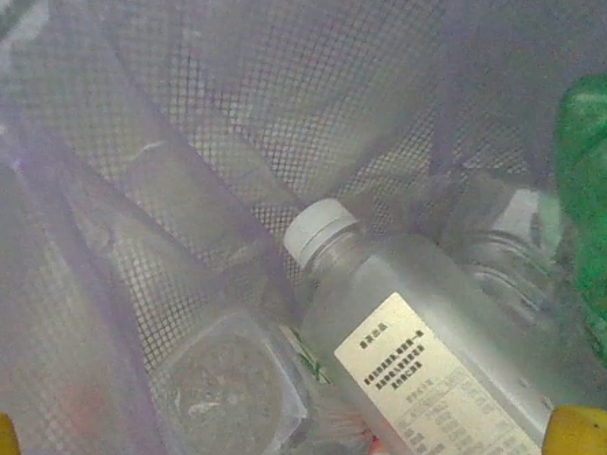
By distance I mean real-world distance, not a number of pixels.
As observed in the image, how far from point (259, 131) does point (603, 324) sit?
13.4 cm

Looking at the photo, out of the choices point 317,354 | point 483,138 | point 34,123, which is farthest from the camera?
point 483,138

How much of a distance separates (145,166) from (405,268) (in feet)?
0.308

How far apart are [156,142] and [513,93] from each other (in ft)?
0.428

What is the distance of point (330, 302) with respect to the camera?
0.198 m

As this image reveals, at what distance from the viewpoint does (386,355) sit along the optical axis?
0.178 meters

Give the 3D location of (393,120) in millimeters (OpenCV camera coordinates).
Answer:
(37, -44, 223)

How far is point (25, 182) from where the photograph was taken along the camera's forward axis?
0.127m

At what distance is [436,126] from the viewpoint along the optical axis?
0.741 ft

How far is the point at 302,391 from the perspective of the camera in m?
0.180

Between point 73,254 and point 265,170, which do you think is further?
point 265,170

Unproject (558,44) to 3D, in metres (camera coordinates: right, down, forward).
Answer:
(0.082, -0.059, 0.175)

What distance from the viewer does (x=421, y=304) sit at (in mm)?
178

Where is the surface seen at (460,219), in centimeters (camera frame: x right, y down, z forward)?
(7.1, -0.4, 24.7)

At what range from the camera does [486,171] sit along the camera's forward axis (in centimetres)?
23.8

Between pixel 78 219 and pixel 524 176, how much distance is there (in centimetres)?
17.6

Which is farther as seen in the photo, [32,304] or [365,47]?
[365,47]

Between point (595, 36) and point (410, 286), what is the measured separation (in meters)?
0.096

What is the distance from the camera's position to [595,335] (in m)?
0.190

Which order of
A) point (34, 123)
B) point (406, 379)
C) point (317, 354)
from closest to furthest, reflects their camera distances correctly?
point (34, 123), point (406, 379), point (317, 354)

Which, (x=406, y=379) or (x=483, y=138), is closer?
(x=406, y=379)

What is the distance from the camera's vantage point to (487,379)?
16.5 cm

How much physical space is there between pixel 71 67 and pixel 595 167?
0.460ft
